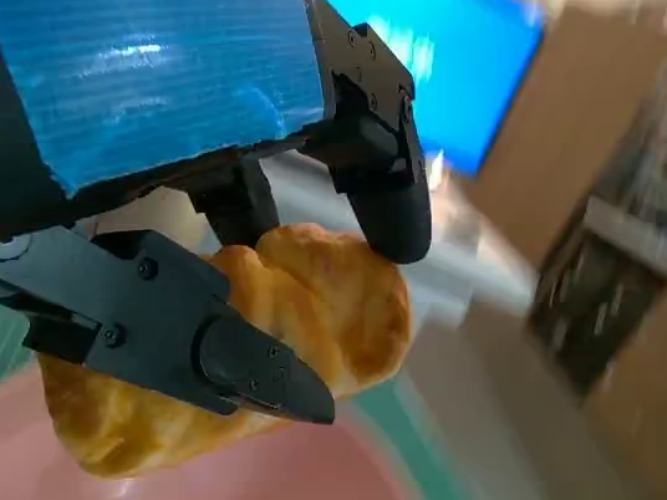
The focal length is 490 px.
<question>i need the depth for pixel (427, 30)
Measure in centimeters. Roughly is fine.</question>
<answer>Approximately 88 centimeters.</answer>
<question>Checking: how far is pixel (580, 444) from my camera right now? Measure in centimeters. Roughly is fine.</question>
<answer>The camera is 201 centimeters from pixel (580, 444).</answer>
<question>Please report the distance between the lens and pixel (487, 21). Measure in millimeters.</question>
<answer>Roughly 872 millimeters from the viewpoint.</answer>
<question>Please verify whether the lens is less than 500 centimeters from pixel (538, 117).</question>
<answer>yep</answer>
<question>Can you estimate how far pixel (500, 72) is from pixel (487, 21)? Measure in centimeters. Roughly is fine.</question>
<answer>Close to 9 centimeters.</answer>
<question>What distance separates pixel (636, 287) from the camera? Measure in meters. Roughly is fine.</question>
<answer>It's roughly 2.19 meters from the lens.</answer>
